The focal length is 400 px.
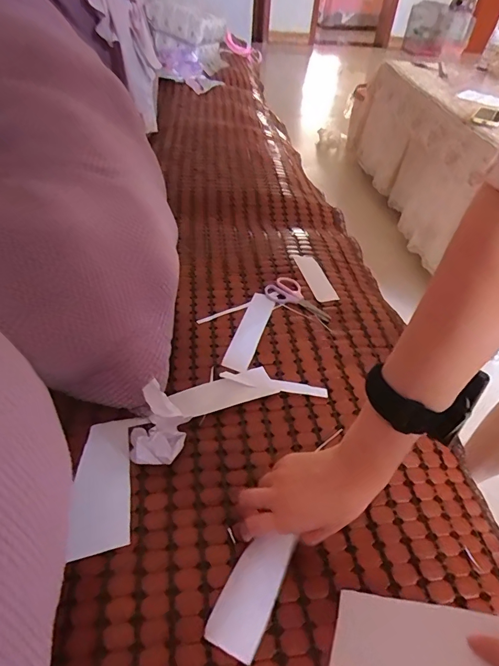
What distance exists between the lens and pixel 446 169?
1.316 metres

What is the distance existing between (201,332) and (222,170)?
546mm

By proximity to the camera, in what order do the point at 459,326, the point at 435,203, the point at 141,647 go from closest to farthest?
1. the point at 459,326
2. the point at 141,647
3. the point at 435,203

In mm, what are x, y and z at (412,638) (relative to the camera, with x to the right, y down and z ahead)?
(129, 242, 318)

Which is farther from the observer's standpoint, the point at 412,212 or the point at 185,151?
the point at 412,212

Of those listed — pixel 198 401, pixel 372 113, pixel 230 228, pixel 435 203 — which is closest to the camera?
pixel 198 401

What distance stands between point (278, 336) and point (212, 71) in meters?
1.375

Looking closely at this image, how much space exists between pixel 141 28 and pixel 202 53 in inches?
21.12

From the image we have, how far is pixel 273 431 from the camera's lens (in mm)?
477

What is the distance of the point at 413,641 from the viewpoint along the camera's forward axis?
317 millimetres

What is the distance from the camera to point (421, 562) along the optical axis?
384 mm

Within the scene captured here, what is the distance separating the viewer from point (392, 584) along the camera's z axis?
0.369m

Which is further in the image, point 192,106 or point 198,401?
point 192,106

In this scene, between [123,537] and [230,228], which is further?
[230,228]

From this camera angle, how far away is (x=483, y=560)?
401mm

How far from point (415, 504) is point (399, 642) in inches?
5.40

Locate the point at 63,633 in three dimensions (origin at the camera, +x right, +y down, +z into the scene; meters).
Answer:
(-0.148, 0.239, 0.320)

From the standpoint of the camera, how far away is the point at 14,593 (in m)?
0.327

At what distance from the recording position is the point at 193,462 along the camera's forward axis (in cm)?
44.0

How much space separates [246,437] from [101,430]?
165 millimetres

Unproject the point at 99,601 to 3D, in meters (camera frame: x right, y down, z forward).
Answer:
(-0.127, 0.227, 0.340)

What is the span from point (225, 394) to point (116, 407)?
13.0 cm

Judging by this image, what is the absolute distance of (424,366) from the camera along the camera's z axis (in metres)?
0.284
